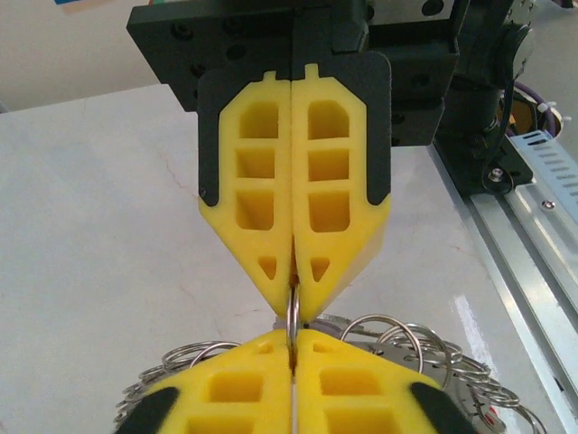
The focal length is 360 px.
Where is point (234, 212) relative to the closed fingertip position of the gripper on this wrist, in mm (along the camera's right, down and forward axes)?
(-17, -36, 4)

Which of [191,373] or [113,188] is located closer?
[191,373]

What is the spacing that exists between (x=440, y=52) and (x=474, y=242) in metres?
0.24

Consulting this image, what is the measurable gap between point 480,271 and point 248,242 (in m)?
0.27

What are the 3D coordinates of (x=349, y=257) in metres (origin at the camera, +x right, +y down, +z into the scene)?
(0.015, 0.011, 0.092)

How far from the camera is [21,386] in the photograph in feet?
0.96

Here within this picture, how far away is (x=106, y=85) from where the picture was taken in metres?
0.67

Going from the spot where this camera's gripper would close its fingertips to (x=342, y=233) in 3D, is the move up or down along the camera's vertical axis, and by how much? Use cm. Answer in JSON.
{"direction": "up", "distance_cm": 3.0}

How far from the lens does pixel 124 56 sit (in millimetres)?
630

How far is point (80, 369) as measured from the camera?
0.963 feet

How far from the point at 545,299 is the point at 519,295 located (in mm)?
17

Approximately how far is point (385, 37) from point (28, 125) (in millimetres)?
666

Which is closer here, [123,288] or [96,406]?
[96,406]

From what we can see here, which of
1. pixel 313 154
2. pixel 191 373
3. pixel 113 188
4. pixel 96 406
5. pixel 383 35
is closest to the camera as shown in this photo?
pixel 191 373

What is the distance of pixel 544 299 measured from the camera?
0.27m

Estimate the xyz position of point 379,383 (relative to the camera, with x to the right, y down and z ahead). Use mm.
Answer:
(17, 31, 66)

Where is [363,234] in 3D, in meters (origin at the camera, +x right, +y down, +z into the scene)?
(0.019, 0.005, 0.092)

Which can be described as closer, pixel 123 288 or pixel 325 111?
pixel 325 111

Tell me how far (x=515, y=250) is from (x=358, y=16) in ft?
0.92

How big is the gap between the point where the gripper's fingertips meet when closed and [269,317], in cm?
21.1

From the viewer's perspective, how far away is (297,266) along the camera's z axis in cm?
9.4

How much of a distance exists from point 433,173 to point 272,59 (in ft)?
1.03

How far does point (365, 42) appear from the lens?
0.10 meters

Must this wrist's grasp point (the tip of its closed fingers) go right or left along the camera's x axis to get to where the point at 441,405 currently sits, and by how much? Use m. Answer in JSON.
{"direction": "right", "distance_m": 0.024}

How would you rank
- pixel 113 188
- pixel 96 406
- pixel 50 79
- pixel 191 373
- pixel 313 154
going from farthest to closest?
pixel 50 79 > pixel 113 188 > pixel 96 406 > pixel 313 154 > pixel 191 373

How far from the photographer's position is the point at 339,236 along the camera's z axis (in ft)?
0.30

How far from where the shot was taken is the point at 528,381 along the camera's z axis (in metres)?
0.24
